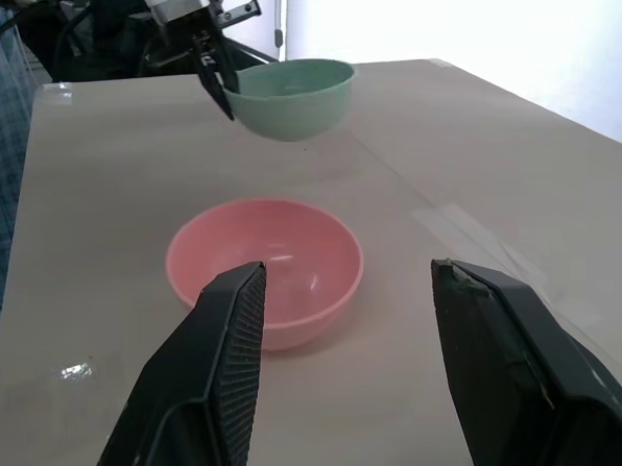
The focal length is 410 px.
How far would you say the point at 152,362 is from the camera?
0.064m

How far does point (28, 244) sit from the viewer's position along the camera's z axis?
35.0 cm

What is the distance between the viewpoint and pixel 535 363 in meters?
0.061

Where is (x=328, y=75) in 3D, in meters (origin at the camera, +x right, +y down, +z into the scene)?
(0.018, -0.168, 0.436)

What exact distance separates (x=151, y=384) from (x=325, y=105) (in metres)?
0.337

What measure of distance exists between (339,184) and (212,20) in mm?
202

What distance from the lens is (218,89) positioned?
1.243ft

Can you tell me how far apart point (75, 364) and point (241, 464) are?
24.3 centimetres

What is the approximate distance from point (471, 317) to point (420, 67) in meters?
0.860

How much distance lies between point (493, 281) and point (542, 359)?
0.019 meters

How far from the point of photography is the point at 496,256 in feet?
1.231

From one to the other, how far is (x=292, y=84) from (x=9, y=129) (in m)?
0.646

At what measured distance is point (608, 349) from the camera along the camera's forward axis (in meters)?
0.302

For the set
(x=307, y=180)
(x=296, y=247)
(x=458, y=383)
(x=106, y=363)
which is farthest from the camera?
(x=307, y=180)

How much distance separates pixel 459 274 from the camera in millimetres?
85

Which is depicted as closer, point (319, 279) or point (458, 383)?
point (458, 383)

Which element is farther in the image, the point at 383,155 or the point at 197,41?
the point at 383,155

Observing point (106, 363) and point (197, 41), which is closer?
point (106, 363)

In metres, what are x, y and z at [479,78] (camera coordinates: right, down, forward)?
(0.336, -0.308, 0.810)

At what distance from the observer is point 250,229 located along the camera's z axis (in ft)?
1.082

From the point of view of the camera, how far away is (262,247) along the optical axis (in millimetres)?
334

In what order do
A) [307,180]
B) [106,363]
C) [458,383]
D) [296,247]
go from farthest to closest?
[307,180], [296,247], [106,363], [458,383]

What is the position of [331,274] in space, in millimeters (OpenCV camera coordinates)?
(16, 32, 318)
